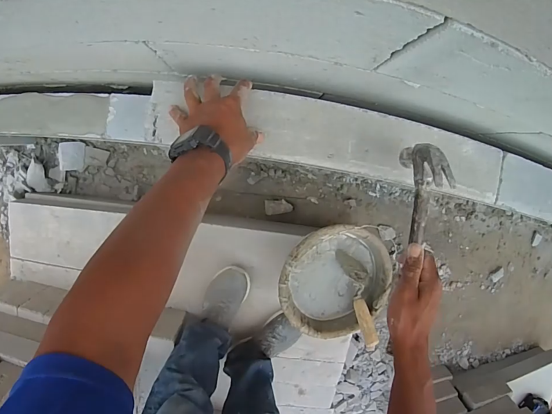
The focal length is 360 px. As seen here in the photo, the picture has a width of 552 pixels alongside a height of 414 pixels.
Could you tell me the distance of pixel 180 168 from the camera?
1.157 ft

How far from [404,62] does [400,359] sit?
13.53 inches

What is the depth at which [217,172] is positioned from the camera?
0.371 m

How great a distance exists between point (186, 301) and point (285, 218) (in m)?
0.428

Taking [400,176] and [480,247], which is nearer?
[400,176]

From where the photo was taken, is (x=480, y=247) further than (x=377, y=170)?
Yes

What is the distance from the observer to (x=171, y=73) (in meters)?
0.596

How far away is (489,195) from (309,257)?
46.8 cm

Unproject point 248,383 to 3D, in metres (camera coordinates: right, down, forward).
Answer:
(-0.063, 0.449, 0.828)

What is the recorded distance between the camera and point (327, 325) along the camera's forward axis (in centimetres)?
86.3

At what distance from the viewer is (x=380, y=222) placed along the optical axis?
3.917 feet

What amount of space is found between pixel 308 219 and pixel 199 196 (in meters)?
0.892

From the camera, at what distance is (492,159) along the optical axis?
534 mm

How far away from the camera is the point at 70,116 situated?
2.227 feet

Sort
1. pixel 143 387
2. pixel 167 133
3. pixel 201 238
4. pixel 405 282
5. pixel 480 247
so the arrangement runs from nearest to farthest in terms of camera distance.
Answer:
pixel 405 282
pixel 167 133
pixel 143 387
pixel 201 238
pixel 480 247

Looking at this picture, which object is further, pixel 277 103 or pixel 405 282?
pixel 277 103

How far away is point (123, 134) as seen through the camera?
0.694 metres

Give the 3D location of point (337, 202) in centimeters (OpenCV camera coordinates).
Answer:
(20.8, -1.6, 119.7)

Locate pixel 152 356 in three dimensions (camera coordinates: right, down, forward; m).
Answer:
(-0.327, 0.399, 0.855)

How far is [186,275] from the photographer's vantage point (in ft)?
3.380

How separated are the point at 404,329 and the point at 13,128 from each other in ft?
2.946

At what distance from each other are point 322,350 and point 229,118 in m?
0.880

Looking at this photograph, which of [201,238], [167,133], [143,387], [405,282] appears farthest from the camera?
[201,238]
